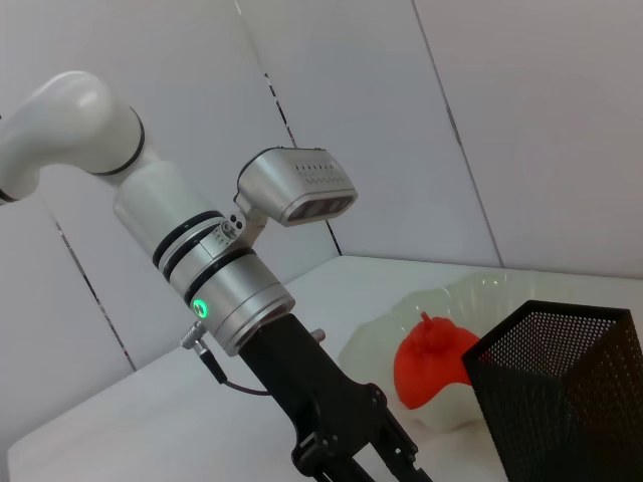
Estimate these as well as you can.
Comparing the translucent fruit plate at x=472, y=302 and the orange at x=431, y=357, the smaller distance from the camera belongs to the orange.
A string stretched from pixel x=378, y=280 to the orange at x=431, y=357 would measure 40.5 centimetres.
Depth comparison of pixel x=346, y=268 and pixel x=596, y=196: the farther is pixel x=346, y=268.
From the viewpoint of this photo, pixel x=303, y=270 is 109.6 centimetres away.
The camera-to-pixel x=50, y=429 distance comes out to 85.7 centimetres.
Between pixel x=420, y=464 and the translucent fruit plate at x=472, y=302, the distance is 20.5 centimetres.
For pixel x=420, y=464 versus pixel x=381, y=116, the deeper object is pixel x=381, y=116.
